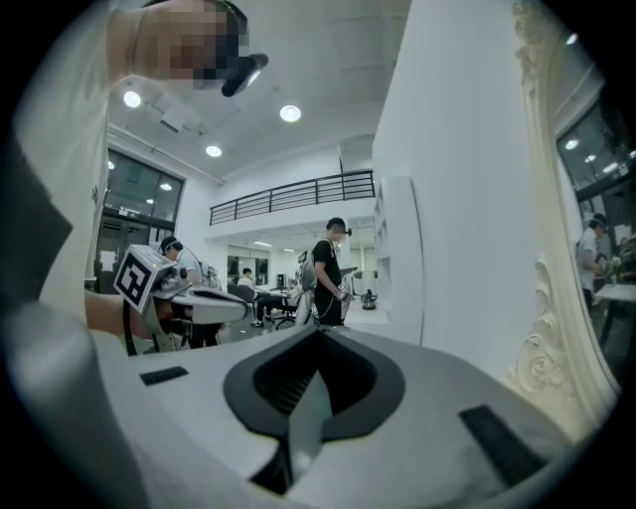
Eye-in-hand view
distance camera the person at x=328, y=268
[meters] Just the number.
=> 1.46
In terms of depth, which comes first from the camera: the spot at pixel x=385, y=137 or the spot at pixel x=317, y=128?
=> spot at pixel x=385, y=137
